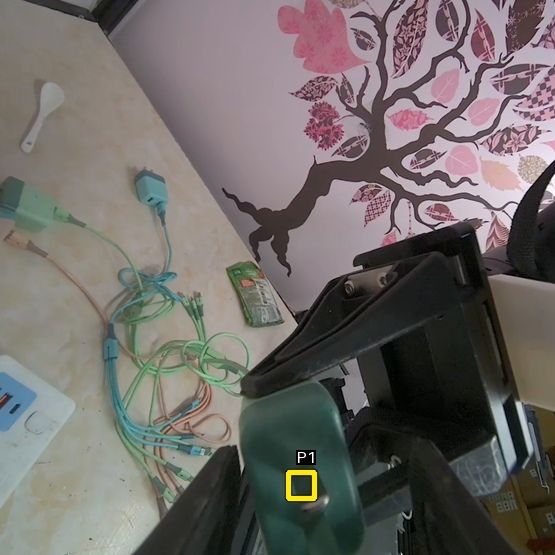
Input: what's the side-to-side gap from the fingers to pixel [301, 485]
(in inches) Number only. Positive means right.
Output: -0.2
